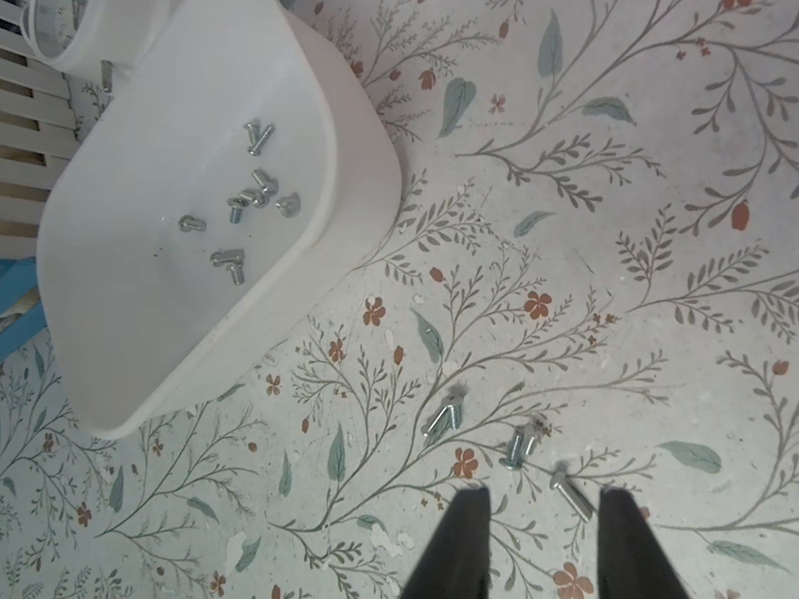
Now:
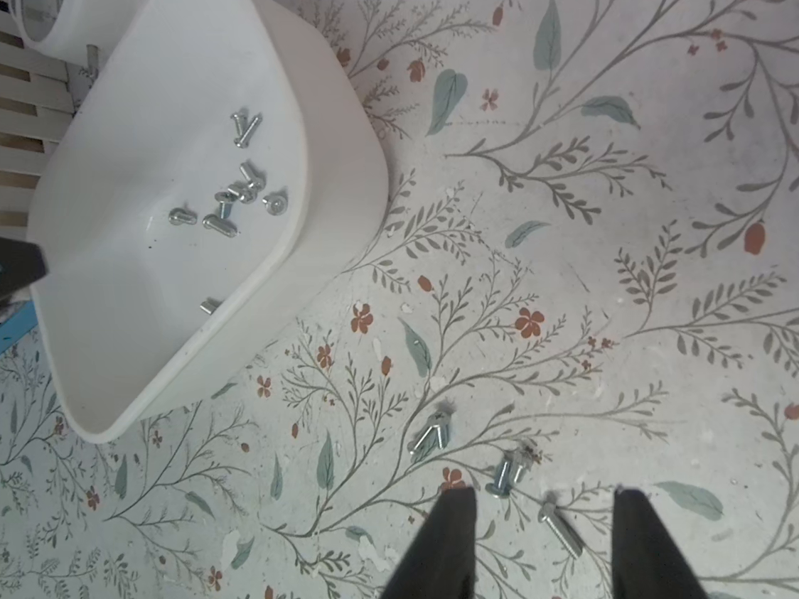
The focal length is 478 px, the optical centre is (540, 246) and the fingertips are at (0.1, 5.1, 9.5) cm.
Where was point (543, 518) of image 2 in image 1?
[554, 486]
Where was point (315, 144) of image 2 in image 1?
[343, 142]
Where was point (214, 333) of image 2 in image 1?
[236, 323]
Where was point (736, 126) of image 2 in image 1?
[720, 120]
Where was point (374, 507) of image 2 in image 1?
[386, 494]
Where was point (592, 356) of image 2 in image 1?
[597, 331]
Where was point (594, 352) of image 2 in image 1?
[599, 328]
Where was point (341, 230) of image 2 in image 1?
[357, 227]
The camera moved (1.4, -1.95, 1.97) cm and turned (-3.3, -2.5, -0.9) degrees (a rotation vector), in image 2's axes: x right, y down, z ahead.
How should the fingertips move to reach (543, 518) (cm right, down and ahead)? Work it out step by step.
In image 1: (554, 486)
Lens distortion: small
Without the rotation = (554, 486) rotated by (3.3, 2.5, 0.9) degrees = (571, 453)
Shift in y = 453 - 518 = -65 px
Pixels from centre = 453 - 246 = 207 px
Depth = (focal length · move down - pixels from centre · move ahead) / shift = (478 · (-1.95) - 207 · 1.97) / (-65) = (-932.1 - 407.79) / (-65) = -1339.89 / (-65) = 20.6 cm
Right of the camera ≈ 0.1 cm
Down from the camera ≈ 10.9 cm
From the fingertips = (right, down, depth) - fingertips = (0.1, 10.9, 20.6) - (0.1, 5.1, 9.5) = (0.0, 5.8, 11.1) cm
Would the fingertips close on that exact spot? no
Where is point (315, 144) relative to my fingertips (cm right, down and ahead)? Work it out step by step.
In image 1: (343, 142)
Lens distortion: small
Without the rotation = (343, 142) rotated by (3.3, 2.5, 0.9) degrees = (366, 112)
Shift in x = 366 - 315 = 51 px
Pixels from centre = 366 - 540 = -174 px
Depth = (focal length · move right - pixels from centre · move ahead) / shift = (478 · 1.4 - (-174) · 1.97) / 51 = (669.2 - (-342.78)) / 51 = 1011.98 / 51 = 19.8 cm
Right of the camera ≈ -9.3 cm
Down from the camera ≈ -3.9 cm
From the fingertips = (right, down, depth) - fingertips = (-9.3, -3.9, 19.8) - (0.1, 5.1, 9.5) = (-9.4, -9.0, 10.3) cm
Would the fingertips close on that exact spot? no
